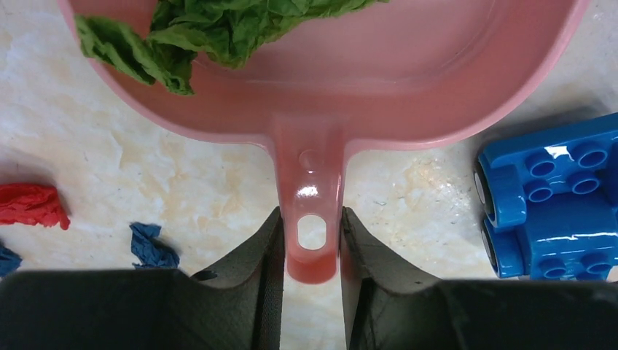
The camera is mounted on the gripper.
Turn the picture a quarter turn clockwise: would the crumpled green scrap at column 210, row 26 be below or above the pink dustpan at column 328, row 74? above
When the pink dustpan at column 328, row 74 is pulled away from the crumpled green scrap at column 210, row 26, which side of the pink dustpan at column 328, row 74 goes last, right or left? left
